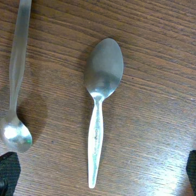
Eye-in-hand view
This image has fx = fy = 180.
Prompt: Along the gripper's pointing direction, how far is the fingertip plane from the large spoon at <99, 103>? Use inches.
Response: 2in

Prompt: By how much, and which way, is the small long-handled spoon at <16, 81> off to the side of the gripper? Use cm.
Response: 6cm left

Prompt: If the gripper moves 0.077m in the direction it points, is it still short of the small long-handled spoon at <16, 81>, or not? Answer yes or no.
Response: no

